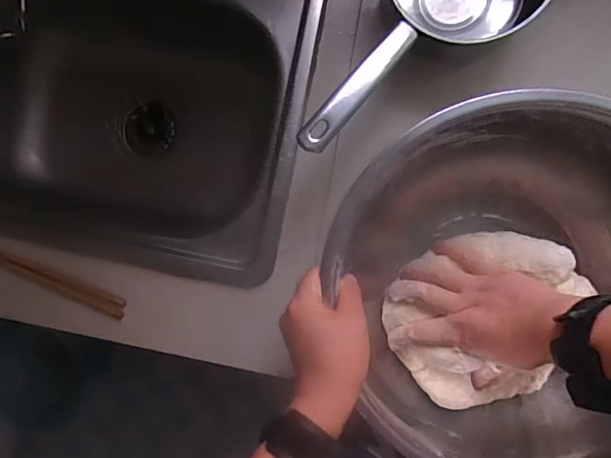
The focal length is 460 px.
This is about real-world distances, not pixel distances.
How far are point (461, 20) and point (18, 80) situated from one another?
554 millimetres

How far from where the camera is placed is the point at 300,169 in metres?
0.519

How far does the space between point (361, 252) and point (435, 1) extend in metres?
0.272

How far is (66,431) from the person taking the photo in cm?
111.0

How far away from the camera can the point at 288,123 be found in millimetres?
512

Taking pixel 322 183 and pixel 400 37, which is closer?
pixel 400 37

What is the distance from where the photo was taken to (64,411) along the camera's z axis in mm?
1099

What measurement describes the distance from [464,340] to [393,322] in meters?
0.067

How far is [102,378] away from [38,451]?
26.9 centimetres

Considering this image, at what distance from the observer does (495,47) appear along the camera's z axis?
20.59 inches

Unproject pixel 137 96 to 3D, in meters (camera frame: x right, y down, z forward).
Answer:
(-0.250, -0.195, 0.667)

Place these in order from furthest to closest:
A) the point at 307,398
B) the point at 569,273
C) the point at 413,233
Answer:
1. the point at 413,233
2. the point at 569,273
3. the point at 307,398

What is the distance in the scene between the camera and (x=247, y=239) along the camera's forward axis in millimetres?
507

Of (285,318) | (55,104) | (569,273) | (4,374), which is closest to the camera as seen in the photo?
(285,318)

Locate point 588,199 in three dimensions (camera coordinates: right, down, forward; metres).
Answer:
(0.261, -0.026, 0.474)

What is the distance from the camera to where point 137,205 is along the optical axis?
68.8cm

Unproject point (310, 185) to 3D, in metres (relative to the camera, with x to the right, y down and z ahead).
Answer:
(0.003, -0.048, 0.523)

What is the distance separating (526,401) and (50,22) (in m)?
0.728

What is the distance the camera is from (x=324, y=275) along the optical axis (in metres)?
0.393

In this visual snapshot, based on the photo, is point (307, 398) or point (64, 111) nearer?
point (307, 398)

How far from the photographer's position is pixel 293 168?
0.517 meters

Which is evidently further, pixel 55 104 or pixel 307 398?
pixel 55 104

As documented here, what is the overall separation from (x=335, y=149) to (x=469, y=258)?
174mm
